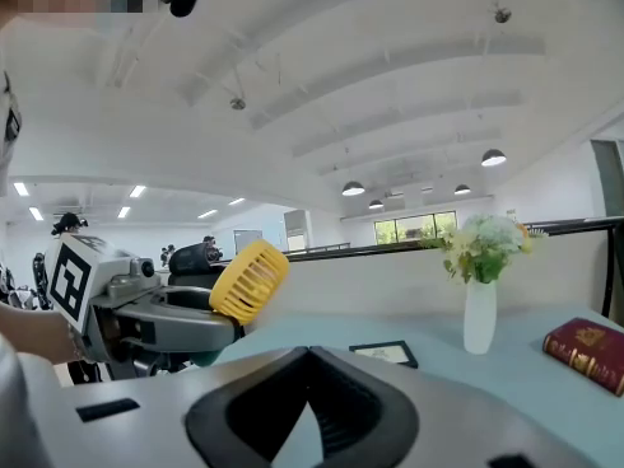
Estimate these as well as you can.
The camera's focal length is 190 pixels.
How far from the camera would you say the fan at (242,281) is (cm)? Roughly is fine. 14 centimeters
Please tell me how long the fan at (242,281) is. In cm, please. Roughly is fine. 7 centimeters
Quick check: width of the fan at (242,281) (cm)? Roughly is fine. 4 centimeters
